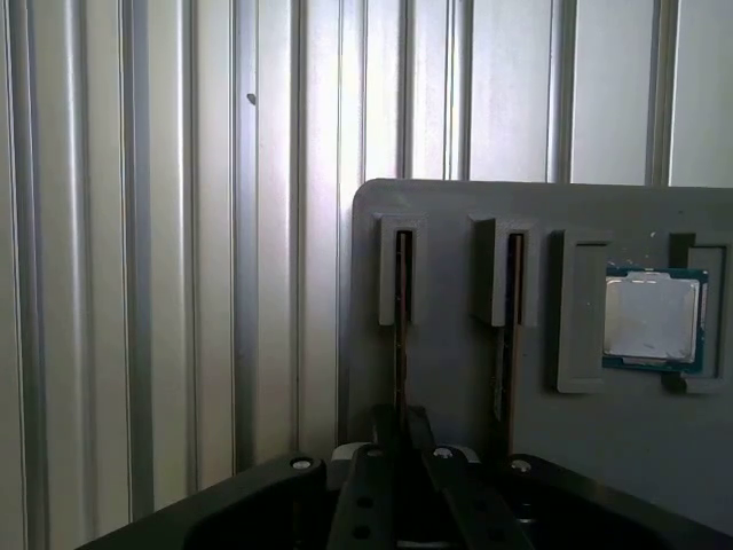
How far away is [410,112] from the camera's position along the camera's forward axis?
6.65 inches

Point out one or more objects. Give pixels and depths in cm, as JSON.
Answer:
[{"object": "grey holder", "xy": [452, 379], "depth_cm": 16.7}, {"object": "ram", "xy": [401, 311], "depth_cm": 15.3}]

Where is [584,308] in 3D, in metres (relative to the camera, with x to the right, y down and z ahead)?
(0.076, 0.010, 0.159)

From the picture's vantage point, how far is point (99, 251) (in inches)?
6.61

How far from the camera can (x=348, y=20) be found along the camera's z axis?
0.546 ft

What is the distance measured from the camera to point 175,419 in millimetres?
173

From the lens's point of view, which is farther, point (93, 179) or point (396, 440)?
point (93, 179)

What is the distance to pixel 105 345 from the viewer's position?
0.170m

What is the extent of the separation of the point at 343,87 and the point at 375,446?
0.412ft

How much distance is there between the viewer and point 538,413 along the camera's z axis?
0.169 metres

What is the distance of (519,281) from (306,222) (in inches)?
3.11

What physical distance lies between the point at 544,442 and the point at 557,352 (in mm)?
37

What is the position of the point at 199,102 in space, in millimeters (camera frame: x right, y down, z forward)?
(-62, -66, 166)

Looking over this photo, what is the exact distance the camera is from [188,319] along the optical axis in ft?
0.560

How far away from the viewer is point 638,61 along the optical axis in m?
0.170

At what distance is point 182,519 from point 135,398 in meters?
0.105
